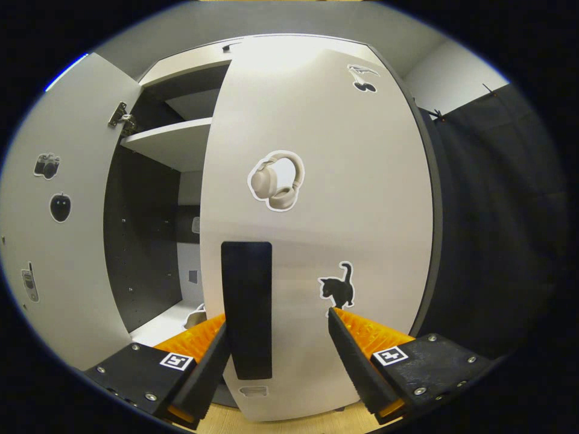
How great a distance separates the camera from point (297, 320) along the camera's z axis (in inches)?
6.17

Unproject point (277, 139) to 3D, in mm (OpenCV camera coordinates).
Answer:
(-10, -81, 163)

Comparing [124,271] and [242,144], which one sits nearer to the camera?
[242,144]

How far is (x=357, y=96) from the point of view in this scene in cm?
17.7

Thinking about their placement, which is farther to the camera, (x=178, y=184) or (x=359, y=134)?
(x=178, y=184)

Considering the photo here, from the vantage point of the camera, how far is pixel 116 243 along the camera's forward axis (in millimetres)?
258

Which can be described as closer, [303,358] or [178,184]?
[303,358]

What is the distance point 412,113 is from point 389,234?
0.198m

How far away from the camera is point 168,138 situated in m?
0.288

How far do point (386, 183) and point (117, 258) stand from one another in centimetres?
46.1

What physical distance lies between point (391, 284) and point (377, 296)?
20 mm

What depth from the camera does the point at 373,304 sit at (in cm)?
16.7

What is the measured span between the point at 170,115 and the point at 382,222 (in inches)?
23.57

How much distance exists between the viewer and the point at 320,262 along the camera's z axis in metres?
0.162

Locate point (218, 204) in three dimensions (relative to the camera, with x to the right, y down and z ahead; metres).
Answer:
(-0.060, -0.013, 0.155)

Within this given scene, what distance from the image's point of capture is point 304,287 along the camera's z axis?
0.523 feet

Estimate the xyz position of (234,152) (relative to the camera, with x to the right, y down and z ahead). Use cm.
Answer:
(-4.8, -6.7, 15.9)

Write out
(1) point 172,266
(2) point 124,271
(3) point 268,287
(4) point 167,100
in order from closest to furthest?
1. (3) point 268,287
2. (2) point 124,271
3. (4) point 167,100
4. (1) point 172,266

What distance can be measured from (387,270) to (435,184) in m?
0.136

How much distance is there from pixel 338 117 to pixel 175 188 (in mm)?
499

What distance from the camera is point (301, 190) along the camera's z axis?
16.3 centimetres

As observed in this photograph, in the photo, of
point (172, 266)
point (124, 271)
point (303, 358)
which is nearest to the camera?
point (303, 358)

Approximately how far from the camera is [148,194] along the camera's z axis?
369 mm
